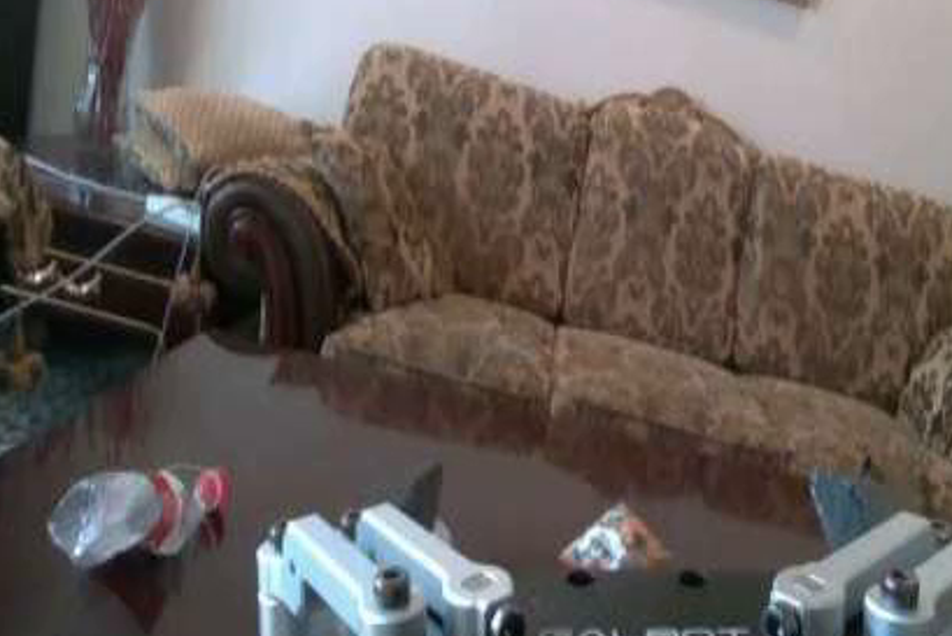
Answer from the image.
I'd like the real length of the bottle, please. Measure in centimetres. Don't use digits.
Eighteen centimetres.
